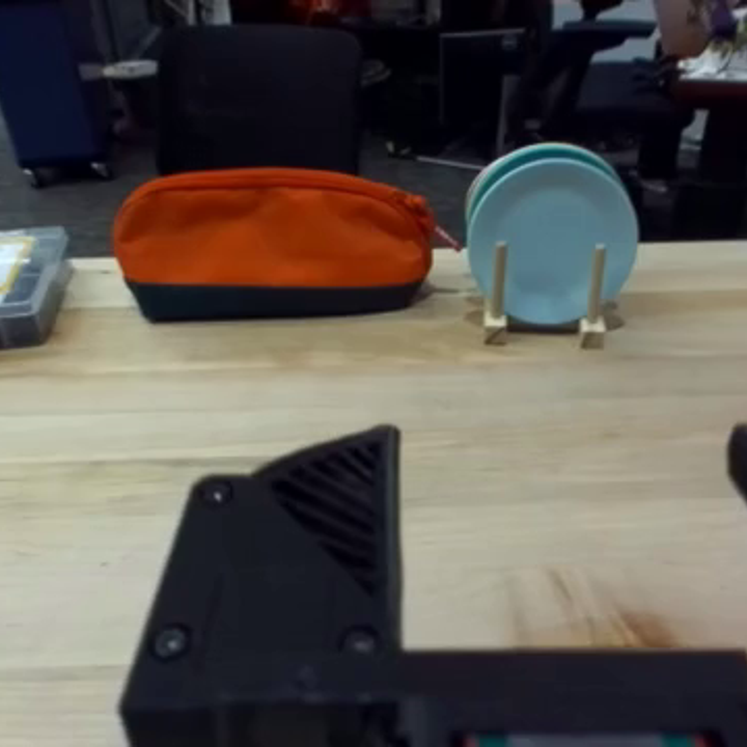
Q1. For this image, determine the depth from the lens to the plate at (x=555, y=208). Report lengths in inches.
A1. Close to 20.0 in.

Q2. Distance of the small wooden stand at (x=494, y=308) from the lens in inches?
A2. Maybe 21.0 in.

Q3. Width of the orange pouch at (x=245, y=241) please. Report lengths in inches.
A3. 4.2 in

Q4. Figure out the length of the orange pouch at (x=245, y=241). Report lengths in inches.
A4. It comes to about 9.2 in.

